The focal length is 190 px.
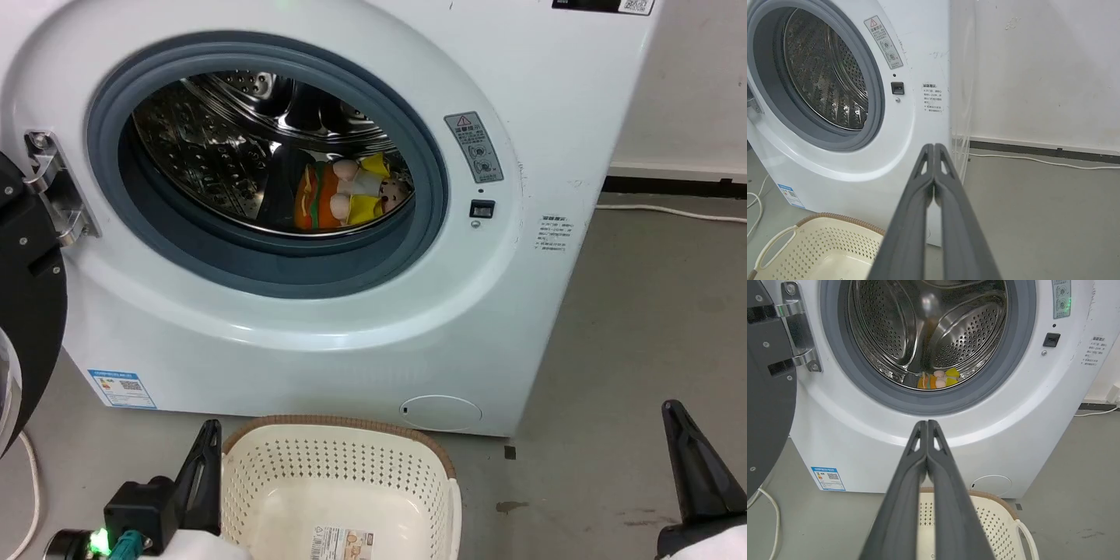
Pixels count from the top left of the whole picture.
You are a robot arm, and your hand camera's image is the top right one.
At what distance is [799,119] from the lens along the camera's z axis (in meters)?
0.492

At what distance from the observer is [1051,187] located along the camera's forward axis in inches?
29.08

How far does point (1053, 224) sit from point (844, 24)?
30.43 inches

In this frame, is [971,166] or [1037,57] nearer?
[1037,57]

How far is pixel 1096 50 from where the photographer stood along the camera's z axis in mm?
637

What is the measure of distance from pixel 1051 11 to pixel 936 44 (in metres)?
0.599

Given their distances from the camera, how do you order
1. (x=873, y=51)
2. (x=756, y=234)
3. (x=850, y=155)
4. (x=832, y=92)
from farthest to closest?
(x=756, y=234) → (x=832, y=92) → (x=850, y=155) → (x=873, y=51)

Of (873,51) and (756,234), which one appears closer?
(873,51)

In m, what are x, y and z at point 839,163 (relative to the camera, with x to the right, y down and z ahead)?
(-0.248, 0.060, 0.492)

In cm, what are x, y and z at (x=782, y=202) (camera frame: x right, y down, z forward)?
(-61.4, 25.4, 74.2)

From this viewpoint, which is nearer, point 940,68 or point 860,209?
point 940,68

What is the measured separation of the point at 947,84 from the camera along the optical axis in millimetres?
285

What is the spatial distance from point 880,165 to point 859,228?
18.3cm

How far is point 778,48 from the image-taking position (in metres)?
0.437

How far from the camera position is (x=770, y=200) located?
0.757 meters

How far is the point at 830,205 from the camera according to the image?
1.930 ft

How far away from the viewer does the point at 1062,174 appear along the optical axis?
2.596 ft

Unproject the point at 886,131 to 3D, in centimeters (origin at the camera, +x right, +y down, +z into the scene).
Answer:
(-9.7, -1.9, 39.1)

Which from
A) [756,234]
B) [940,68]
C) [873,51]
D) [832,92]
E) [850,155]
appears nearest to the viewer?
[940,68]

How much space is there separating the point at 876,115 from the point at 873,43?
131 millimetres

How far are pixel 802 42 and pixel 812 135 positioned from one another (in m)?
0.244

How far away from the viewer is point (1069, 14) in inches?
23.78

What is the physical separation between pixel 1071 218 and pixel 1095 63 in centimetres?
54.2
